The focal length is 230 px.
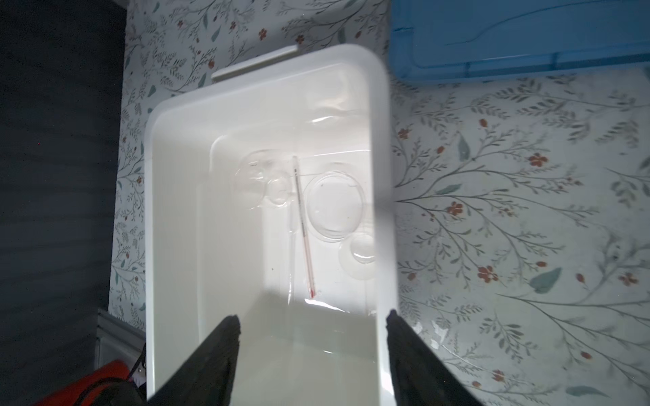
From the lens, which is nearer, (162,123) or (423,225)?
(162,123)

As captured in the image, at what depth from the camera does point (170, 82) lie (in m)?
0.47

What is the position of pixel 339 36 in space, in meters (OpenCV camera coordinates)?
(0.038, -0.219, 0.329)

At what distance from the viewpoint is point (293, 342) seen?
1.147ft

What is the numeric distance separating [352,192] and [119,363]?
25.50 inches

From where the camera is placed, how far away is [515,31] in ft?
0.81

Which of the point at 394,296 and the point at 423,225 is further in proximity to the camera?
the point at 423,225

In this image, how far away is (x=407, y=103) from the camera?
0.29 meters

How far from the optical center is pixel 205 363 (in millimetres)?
68

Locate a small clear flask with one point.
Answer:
[260, 179]

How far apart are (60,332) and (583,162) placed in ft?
3.08

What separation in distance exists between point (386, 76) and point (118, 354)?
0.76 meters

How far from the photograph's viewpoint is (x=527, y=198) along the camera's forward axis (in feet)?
0.80

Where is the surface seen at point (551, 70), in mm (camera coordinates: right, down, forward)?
(245, -123, 234)

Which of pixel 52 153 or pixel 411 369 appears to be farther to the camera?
pixel 52 153

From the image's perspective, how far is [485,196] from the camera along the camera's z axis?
0.849ft

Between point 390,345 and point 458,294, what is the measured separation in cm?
23.3

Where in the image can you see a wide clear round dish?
[334, 206]

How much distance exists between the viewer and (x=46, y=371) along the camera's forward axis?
1.625ft
